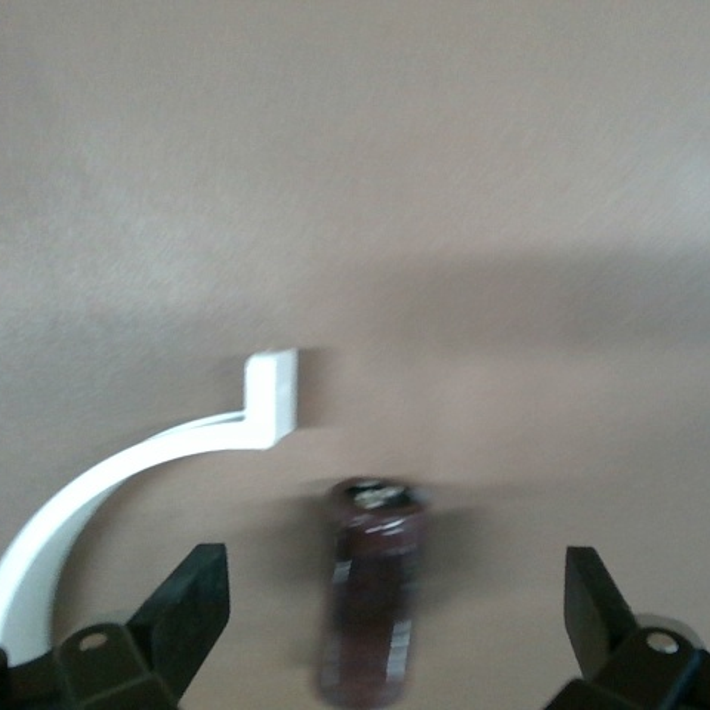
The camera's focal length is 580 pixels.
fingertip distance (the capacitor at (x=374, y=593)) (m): 0.008
